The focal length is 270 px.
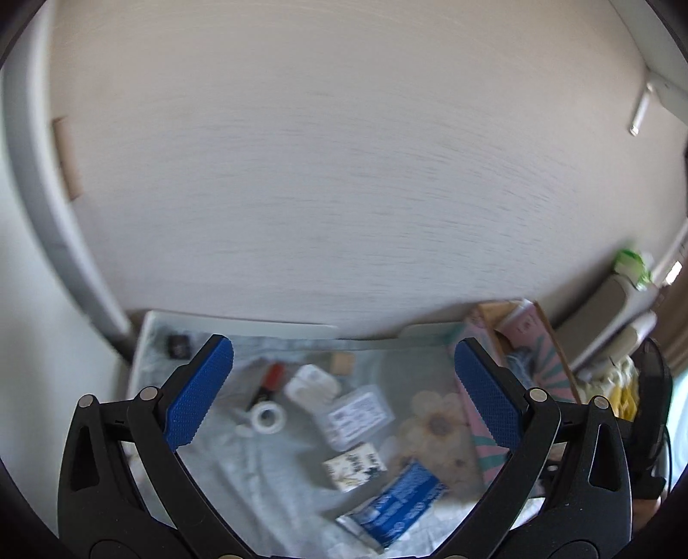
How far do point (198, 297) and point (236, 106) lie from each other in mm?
206

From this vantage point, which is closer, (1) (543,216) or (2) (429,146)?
(2) (429,146)

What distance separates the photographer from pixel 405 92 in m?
0.145

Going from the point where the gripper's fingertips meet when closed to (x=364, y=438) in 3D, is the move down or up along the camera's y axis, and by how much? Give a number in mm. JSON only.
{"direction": "down", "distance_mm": 152}

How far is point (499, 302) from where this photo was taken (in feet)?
1.184

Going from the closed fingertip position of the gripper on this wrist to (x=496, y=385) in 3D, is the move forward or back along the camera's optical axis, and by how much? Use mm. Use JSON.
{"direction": "back", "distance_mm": 61}

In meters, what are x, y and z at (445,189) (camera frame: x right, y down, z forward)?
(0.085, -0.071, 0.205)

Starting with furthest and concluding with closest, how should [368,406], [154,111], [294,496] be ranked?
[368,406] → [294,496] → [154,111]

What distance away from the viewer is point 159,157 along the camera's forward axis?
0.150 meters

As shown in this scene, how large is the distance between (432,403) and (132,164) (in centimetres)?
43.2

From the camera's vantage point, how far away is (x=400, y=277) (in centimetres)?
27.5

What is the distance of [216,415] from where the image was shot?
0.245 metres

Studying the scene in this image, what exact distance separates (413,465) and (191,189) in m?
0.367

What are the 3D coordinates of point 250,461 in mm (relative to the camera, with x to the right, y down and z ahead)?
(-103, 204, 220)

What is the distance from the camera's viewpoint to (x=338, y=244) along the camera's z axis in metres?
0.232

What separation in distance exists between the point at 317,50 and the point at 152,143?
0.134m

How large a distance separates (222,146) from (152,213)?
0.093 m

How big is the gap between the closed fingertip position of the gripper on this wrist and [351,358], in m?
0.214

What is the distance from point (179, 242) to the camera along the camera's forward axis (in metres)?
0.206

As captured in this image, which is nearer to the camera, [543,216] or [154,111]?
[154,111]

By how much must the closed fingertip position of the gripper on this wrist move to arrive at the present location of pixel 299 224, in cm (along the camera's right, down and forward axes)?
(-3.7, -7.5, 8.3)

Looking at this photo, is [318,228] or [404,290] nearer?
[318,228]

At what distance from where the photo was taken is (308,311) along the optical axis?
0.985 feet

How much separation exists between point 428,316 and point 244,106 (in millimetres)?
327

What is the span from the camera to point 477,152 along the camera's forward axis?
7.19 inches

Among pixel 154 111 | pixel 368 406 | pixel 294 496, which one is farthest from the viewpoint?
pixel 368 406

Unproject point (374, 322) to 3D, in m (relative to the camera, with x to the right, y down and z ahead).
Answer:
(0.038, 0.062, 0.331)
